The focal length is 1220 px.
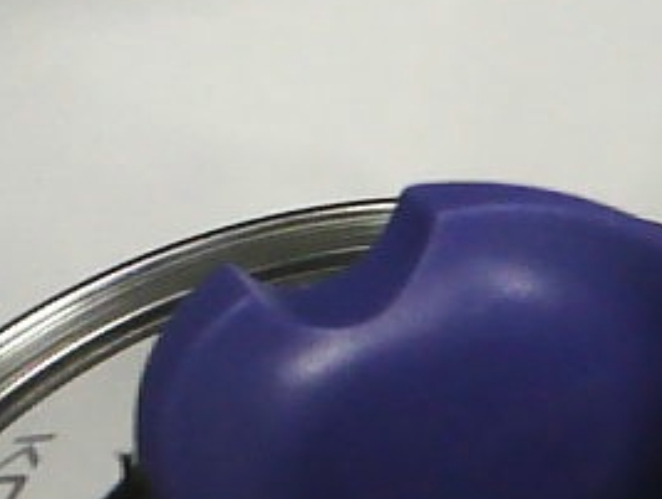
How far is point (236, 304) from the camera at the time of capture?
0.373 ft

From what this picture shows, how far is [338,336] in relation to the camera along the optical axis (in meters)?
0.114

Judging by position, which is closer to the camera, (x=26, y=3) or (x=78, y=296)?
(x=78, y=296)

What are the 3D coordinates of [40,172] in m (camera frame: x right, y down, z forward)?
(-0.077, -0.021, 0.341)

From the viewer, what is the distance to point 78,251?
1.173 ft

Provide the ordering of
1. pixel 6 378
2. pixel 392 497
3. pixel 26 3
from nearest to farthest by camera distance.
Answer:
1. pixel 392 497
2. pixel 6 378
3. pixel 26 3

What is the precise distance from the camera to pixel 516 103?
432 mm

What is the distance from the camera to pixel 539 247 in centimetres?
11.9

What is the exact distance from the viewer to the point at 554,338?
0.374 ft

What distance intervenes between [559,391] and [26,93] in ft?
0.806

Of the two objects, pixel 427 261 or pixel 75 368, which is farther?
pixel 75 368

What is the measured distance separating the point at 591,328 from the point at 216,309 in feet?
0.114

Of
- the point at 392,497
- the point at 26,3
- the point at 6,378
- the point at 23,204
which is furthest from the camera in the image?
the point at 23,204

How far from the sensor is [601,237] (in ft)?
0.388

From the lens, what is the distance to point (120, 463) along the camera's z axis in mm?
176

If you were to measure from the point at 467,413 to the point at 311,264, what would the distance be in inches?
2.99

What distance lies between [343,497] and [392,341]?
0.63 inches

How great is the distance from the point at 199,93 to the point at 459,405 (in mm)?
259

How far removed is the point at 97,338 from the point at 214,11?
187 mm

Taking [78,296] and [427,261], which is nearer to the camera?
[427,261]

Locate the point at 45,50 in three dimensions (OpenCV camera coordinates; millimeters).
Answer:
(-73, -52, 327)

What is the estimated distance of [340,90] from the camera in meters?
0.386

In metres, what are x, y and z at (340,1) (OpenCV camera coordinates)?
(0.003, -0.076, 0.372)
